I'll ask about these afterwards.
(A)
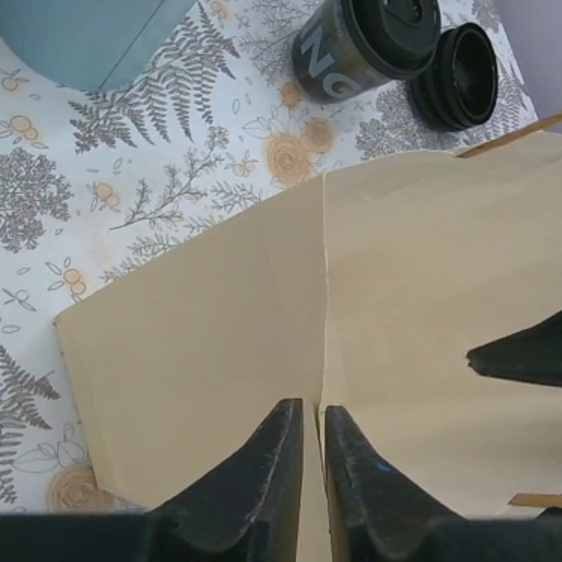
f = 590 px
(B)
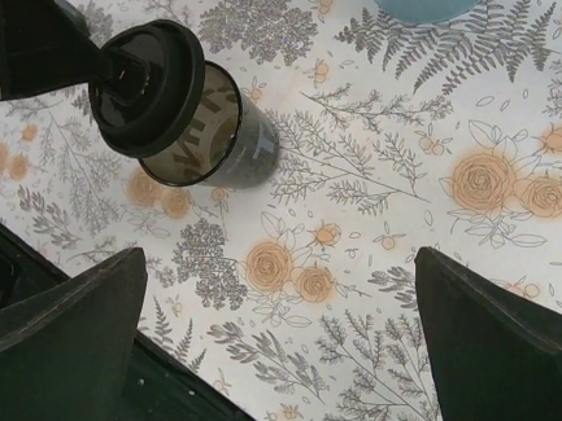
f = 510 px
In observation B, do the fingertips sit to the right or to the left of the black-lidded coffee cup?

right

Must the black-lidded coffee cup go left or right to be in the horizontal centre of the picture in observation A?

left

